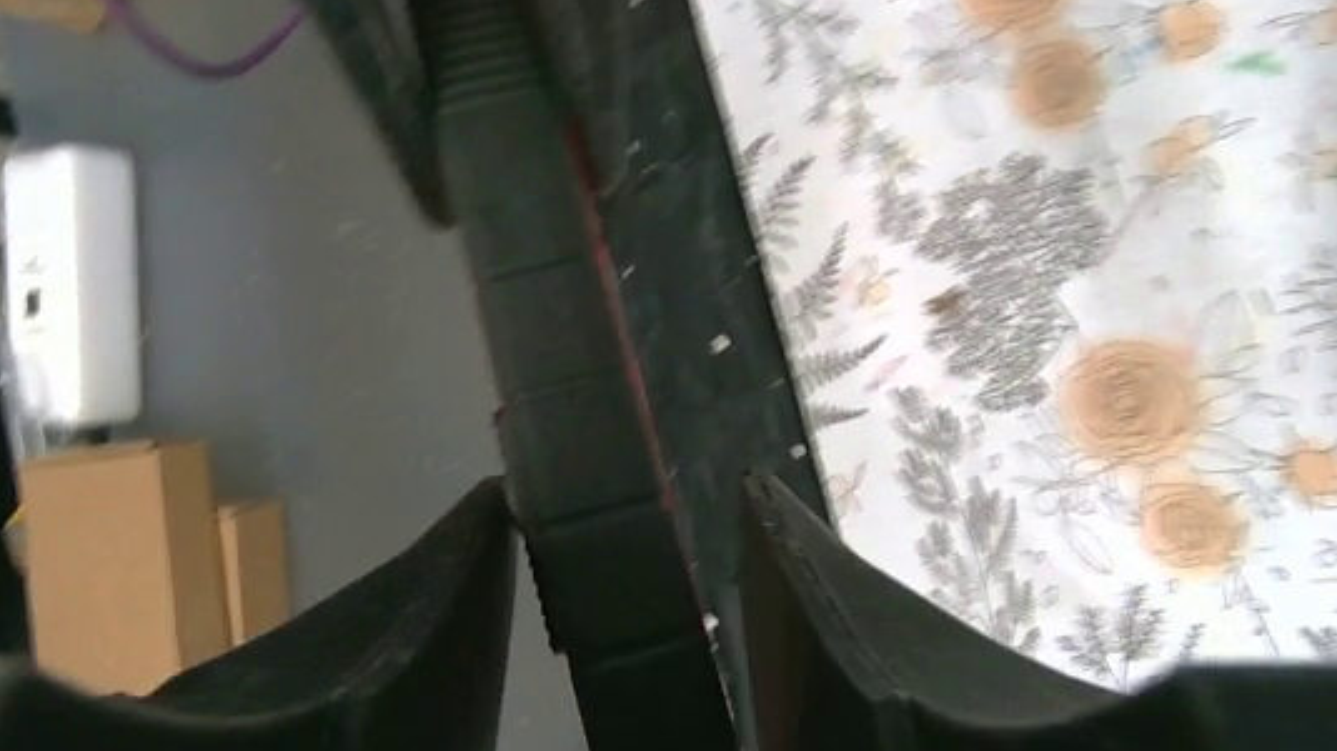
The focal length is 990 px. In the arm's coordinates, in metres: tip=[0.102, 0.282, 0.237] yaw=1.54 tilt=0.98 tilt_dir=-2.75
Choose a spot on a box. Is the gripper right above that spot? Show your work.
Box: at (123, 554)
Spot straight below the gripper: (972, 417)
Offset right in the image ≈ -0.411 m
Offset up in the image ≈ -0.082 m
Image right, in the arm's axes = (cos(yaw), sin(yaw)) = (cos(1.54), sin(1.54)) = (0.031, 1.000)
Image up, in the arm's axes = (-sin(yaw), cos(yaw)) = (-1.000, 0.031)
Move = offset right × image right + offset up × image up = -0.411 × (0.031, 1.000) + (-0.082) × (-1.000, 0.031) = (0.069, -0.414) m
Goal = tip + move = (0.102, 0.282) + (0.069, -0.414) = (0.171, -0.132) m
Length of the move = √(0.069² + (-0.414)²) = 0.420 m
Lined up (within 0.02 m)? 0.420 ≥ 0.02, so no
